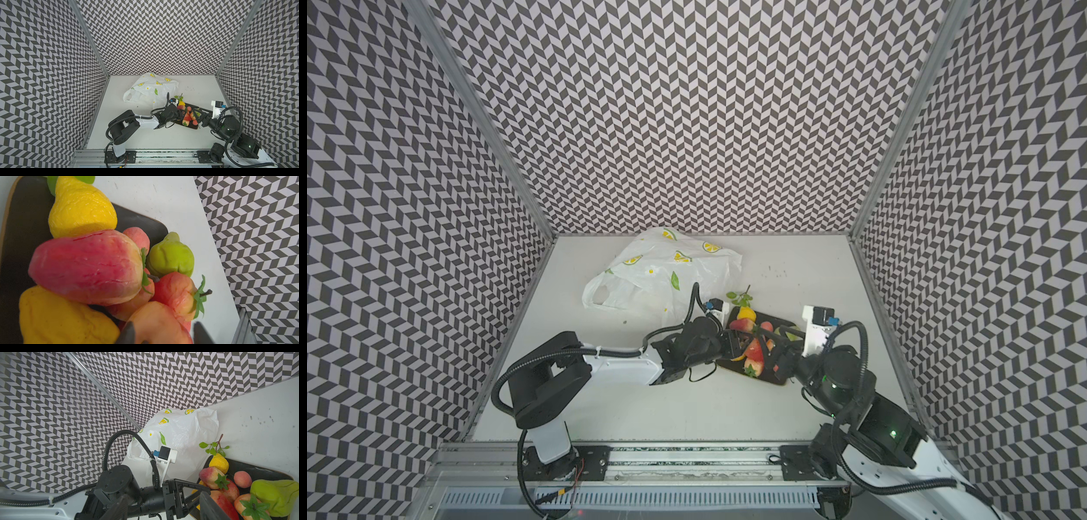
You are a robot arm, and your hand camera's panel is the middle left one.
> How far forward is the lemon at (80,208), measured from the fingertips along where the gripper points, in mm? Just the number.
61
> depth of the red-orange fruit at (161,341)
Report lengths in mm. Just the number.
105
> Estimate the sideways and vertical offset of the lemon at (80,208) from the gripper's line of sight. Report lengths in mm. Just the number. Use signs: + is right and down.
[-62, -55]
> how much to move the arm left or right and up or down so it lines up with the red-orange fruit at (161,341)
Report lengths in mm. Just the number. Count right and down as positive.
[3, 17]
